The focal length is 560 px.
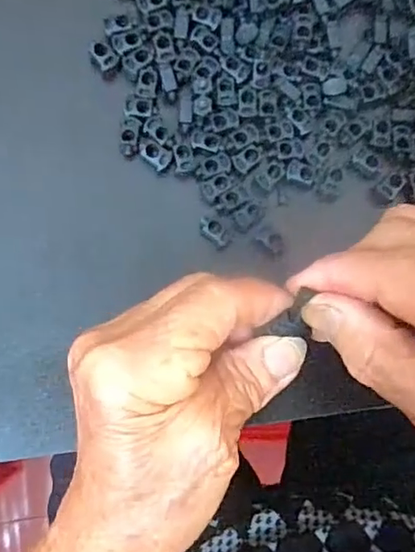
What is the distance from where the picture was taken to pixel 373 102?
274 mm

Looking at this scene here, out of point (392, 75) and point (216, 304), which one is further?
point (392, 75)

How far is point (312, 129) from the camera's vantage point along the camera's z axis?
0.883ft

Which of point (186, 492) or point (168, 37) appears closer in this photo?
point (186, 492)

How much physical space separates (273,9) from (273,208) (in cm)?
9.1

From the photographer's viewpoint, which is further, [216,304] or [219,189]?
[219,189]

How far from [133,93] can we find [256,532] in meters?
0.24

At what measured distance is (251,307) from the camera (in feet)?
0.63

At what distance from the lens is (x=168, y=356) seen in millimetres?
163

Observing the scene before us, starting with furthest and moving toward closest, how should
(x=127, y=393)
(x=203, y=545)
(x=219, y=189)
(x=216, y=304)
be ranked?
(x=203, y=545), (x=219, y=189), (x=216, y=304), (x=127, y=393)

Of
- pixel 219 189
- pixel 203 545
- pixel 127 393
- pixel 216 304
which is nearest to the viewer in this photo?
pixel 127 393

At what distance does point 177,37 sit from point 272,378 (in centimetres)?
16.8

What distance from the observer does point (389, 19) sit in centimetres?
27.8

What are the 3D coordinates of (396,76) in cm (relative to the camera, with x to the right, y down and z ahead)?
(9.0, -9.4, 27.6)

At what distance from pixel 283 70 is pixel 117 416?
18.8 centimetres

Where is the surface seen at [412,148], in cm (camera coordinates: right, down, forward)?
(9.8, -6.0, 27.1)

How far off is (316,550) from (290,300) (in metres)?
0.16

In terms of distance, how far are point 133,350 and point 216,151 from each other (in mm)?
131

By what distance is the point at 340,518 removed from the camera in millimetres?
307

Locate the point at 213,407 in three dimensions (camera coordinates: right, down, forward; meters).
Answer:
(0.002, 0.041, 0.171)

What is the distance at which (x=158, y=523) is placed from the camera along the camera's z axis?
0.17 metres

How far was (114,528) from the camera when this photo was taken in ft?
0.55

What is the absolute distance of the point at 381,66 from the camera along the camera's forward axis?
276 millimetres
